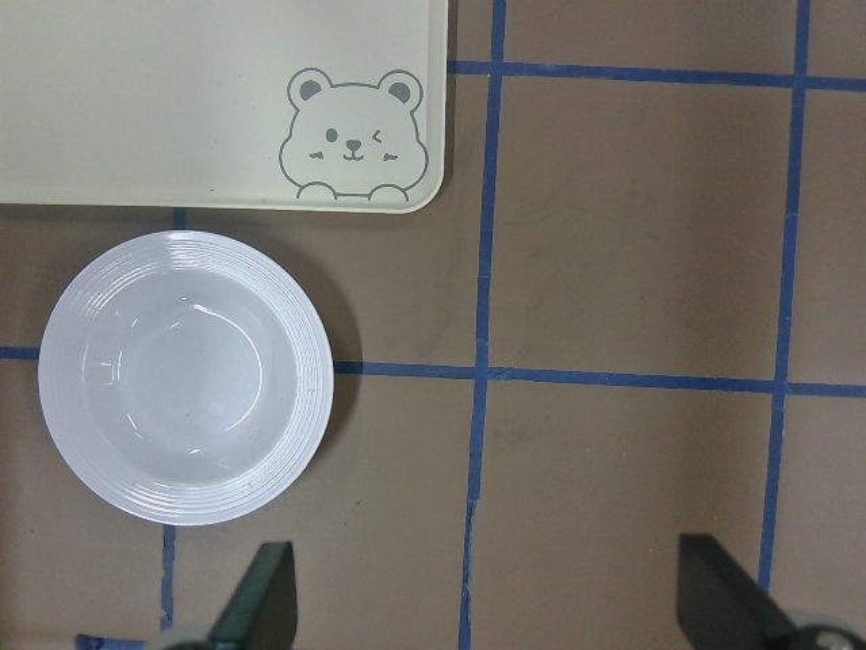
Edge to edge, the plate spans 223mm.
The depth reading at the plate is 476mm.
